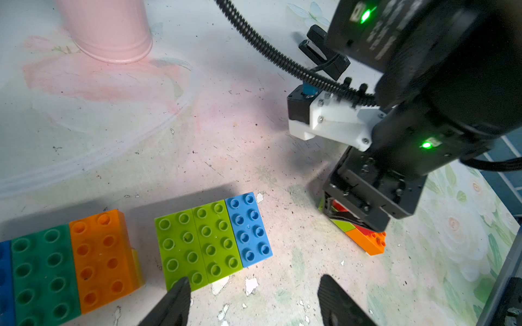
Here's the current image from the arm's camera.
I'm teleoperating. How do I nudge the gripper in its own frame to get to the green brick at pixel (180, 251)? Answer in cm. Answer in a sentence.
In the gripper's frame, the offset from the fingertips to the green brick at pixel (180, 251) is 6.4 cm to the left, 3.8 cm down and 4.9 cm forward.
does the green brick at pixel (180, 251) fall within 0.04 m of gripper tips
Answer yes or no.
no
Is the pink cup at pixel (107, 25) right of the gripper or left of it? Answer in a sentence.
To bring the tool in line with the pink cup at pixel (107, 25), nudge it left.
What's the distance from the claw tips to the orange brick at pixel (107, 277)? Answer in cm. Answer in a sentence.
The distance from the fingertips to the orange brick at pixel (107, 277) is 12.0 cm.
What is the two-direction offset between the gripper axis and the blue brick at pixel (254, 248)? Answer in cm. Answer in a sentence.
The in-plane displacement from the gripper axis to the blue brick at pixel (254, 248) amounts to 0.1 cm to the left and 5.1 cm down.
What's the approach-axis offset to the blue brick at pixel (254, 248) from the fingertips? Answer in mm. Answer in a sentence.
The axial distance from the jaws to the blue brick at pixel (254, 248) is 65 mm.
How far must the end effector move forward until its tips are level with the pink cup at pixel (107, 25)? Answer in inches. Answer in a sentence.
To be level with the pink cup at pixel (107, 25), the gripper must still advance 7.4 in.
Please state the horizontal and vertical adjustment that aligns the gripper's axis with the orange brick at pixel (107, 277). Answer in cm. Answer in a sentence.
The sideways and vertical offset from the gripper's axis to the orange brick at pixel (107, 277) is 11.0 cm to the left and 3.8 cm down.
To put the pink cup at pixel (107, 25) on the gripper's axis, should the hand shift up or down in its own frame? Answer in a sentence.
To aim directly at the pink cup at pixel (107, 25), the end effector must shift, in its own frame, up.
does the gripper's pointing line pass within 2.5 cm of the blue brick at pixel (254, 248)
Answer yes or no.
no
